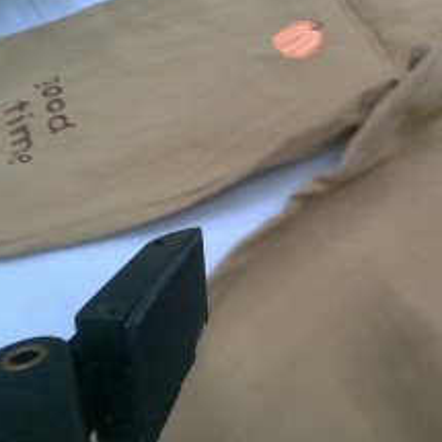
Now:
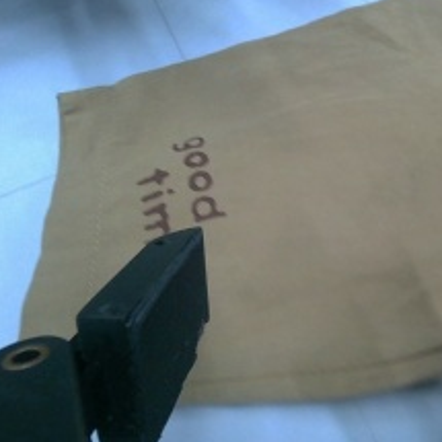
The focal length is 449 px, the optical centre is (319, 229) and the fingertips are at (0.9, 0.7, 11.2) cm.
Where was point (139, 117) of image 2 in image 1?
[4, 68]
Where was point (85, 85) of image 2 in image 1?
out of view
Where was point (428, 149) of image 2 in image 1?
[232, 59]
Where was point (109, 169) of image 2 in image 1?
out of view
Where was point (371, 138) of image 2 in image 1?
[190, 58]
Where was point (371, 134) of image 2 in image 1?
[190, 56]
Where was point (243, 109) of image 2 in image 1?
[91, 52]
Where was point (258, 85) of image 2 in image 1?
[104, 34]
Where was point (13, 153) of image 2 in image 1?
out of view
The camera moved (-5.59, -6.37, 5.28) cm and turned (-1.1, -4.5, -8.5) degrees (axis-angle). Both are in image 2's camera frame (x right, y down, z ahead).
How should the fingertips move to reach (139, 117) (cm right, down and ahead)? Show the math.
Same point in image 1: (4, 68)
Lens distortion: small
With the camera's turn undone = (4, 68) rotated by (1.1, 4.5, 8.5) degrees = (78, 26)
Shift in y = 26 - 117 = -91 px
Pixels from centre = 26 - 229 = -203 px
Depth = (focal length * move down - pixels from centre * move ahead) / shift = (449 * (-6.37) - (-203) * 5.28) / (-91) = (-2860.13 - (-1071.84)) / (-91) = -1788.29 / (-91) = 19.7 cm
Right of the camera = (x - centre x) * depth / focal length = (139 - 319) * 19.7 / 449 = -7.9 cm
Down from the camera = (y - centre y) * depth / focal length = (117 - 229) * 19.7 / 449 = -4.9 cm
Offset = (right, down, depth) - fingertips = (-7.9, -4.9, 19.7) - (0.9, 0.7, 11.2) = (-8.8, -5.6, 8.5) cm
If I closed now, would that point be between the fingertips? no
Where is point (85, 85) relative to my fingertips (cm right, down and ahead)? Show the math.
Same point in image 1: out of view, so can't triangulate
Depth by eye: about 20.3 cm
Right of the camera: about -10.7 cm
Down from the camera: about -6.6 cm
Offset = (right, down, depth) - fingertips = (-10.7, -6.6, 20.3) - (0.9, 0.7, 11.2) = (-11.6, -7.3, 9.1) cm
If I closed now, would that point be between the fingertips? no
